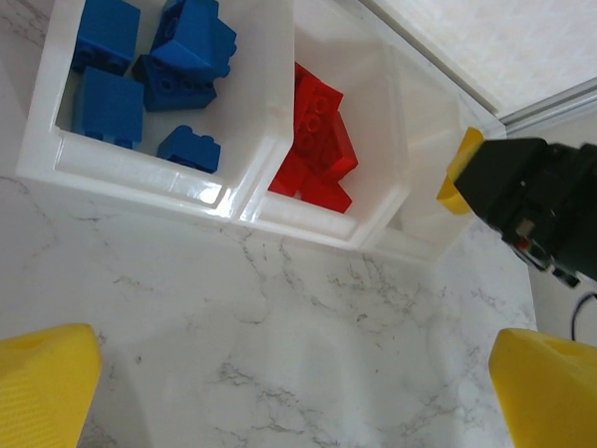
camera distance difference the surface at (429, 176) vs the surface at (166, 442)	19 cm
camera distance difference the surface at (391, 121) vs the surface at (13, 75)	10 cm
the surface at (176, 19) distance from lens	24 cm
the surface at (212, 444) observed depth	24 cm
